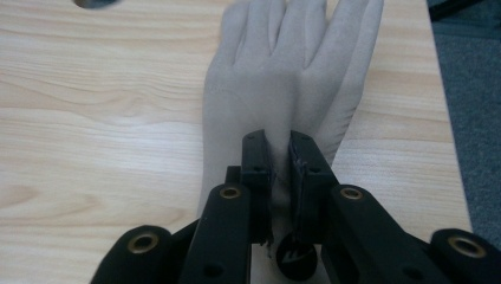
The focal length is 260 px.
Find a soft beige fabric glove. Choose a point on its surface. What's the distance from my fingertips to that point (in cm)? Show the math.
Where the fingertips would meet: pixel (270, 156), depth ≈ 11.2 cm
Soft beige fabric glove: pixel (287, 71), depth ≈ 13.7 cm
Forward = object depth − fingertip depth = 13.7 − 11.2 = 2.5 cm
Right of the fingertips ≈ 1.1 cm
Down from the fingertips ≈ -4.4 cm
Straight-line distance = √(forward² + right² + down²) = √(2.5² + 1.1² + (-4.4)²) = 5.2 cm
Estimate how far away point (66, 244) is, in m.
0.127
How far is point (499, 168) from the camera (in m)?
0.758
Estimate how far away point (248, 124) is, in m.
0.132
